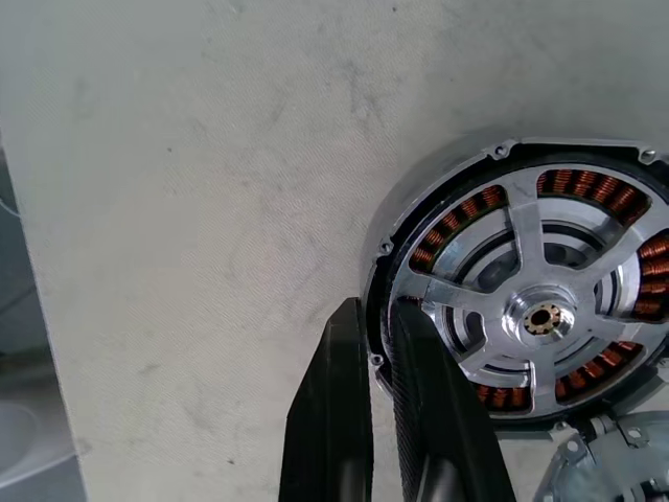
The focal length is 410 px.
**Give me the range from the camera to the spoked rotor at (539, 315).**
108 mm

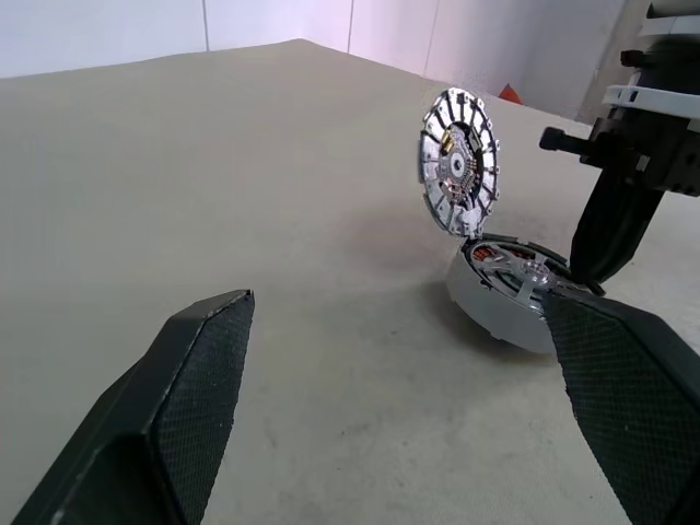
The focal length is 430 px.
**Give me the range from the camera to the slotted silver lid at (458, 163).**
250 mm

